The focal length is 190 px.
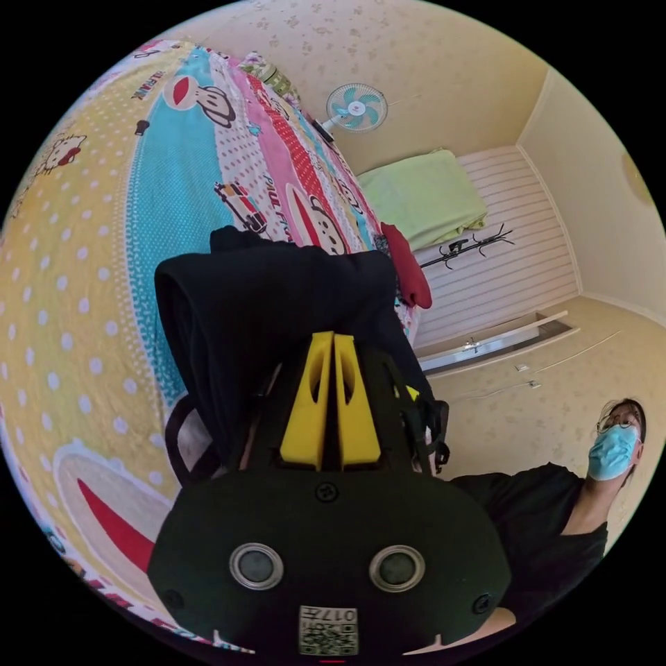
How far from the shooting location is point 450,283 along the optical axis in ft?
6.298

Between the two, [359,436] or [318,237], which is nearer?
[359,436]

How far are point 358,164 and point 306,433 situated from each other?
222.8 centimetres

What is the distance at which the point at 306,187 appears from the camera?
32.2cm

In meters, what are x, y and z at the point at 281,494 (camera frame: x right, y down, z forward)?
(-0.016, 0.044, 0.044)

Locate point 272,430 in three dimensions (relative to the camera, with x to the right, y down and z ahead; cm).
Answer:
(-2.4, 3.4, 6.7)

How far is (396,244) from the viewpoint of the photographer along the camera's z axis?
0.704 meters

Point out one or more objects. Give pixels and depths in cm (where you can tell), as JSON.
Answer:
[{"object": "coat rack", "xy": [472, 246], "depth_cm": 161.5}, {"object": "green cloth", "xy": [423, 198], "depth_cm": 149.4}, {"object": "black pants", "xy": [263, 305]}, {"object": "red garment", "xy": [409, 270], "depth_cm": 69.0}, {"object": "wall fan", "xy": [355, 107]}]

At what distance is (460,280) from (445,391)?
1.273 metres

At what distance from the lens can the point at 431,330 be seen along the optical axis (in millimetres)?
2152

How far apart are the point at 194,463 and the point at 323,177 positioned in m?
0.600

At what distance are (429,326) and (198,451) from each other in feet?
7.816

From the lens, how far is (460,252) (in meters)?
1.682

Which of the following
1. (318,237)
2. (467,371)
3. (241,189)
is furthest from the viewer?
(467,371)

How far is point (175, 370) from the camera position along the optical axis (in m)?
0.079

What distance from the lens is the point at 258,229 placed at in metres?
0.173

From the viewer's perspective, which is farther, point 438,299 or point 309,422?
point 438,299

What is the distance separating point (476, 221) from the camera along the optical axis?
1550 mm
